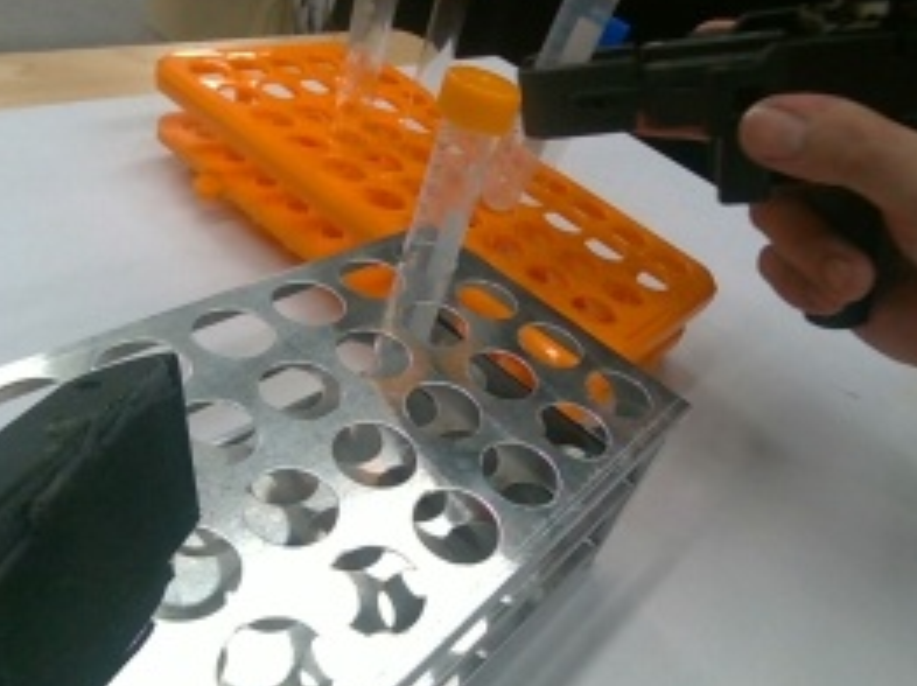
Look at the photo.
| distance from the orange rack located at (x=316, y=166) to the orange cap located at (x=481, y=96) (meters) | 0.13 |
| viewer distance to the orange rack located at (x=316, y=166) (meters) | 0.30 |
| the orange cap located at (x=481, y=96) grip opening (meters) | 0.02 |
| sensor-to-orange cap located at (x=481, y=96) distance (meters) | 0.19 |
